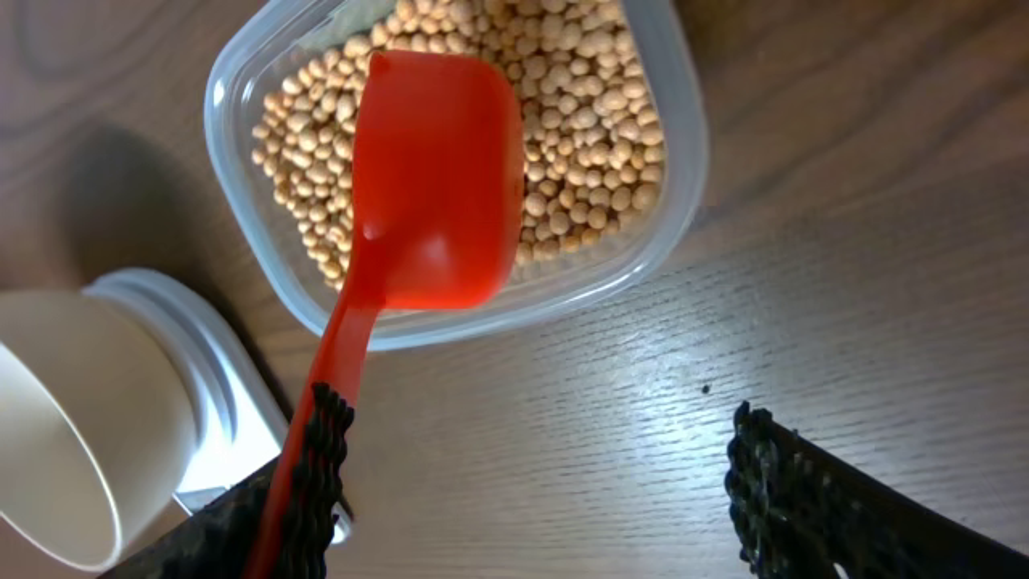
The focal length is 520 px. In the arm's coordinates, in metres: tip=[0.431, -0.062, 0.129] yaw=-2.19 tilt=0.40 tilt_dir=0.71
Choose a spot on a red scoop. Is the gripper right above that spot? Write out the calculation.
Red scoop: at (434, 193)
Spot straight below the gripper: (640, 269)
Offset right in the picture ≈ -0.036 m
Offset up in the picture ≈ 0.044 m
Picture right, in the arm's axes = (cos(yaw), sin(yaw)) = (cos(-2.19), sin(-2.19)) = (-0.580, -0.814)
Picture up, in the arm's axes = (-sin(yaw), cos(yaw)) = (0.814, -0.580)
Move = offset right × picture right + offset up × picture up = -0.036 × (-0.580, -0.814) + 0.044 × (0.814, -0.580) = (0.057, 0.004) m
New position = tip + move = (0.431, -0.062) + (0.057, 0.004) = (0.488, -0.058) m
Length of the move = √(0.057² + 0.004²) = 0.057 m
Lined up (within 0.02 m)? 0.057 ≥ 0.02, so no
